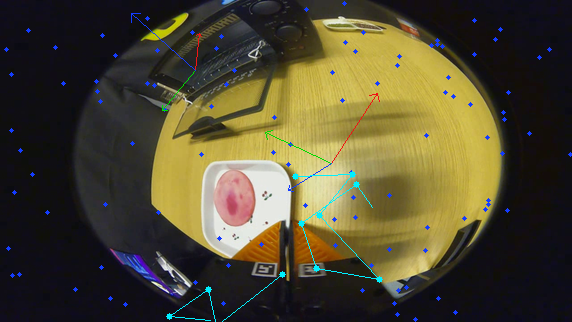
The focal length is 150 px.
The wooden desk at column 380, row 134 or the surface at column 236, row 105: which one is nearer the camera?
The wooden desk at column 380, row 134

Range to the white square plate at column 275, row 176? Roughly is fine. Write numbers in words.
One hundred seventy millimetres

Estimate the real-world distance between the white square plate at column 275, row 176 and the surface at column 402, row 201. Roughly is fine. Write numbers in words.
One hundred forty-five millimetres

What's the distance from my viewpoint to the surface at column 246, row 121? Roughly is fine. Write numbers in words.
Two hundred fourteen millimetres

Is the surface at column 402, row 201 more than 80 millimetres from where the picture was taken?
Yes

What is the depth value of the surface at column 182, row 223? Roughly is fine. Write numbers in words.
Two hundred fifty-eight millimetres

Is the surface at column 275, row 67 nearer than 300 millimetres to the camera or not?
Yes

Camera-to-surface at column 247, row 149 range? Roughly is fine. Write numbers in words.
Two hundred four millimetres

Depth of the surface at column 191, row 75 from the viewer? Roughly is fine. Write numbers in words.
Two hundred thirty-four millimetres

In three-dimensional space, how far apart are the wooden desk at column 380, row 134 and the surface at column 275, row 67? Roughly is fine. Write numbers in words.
One hundred sixty-eight millimetres

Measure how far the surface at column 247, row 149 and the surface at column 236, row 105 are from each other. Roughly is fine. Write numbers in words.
Seventy-five millimetres

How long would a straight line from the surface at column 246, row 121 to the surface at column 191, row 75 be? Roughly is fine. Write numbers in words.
Two hundred sixty-four millimetres

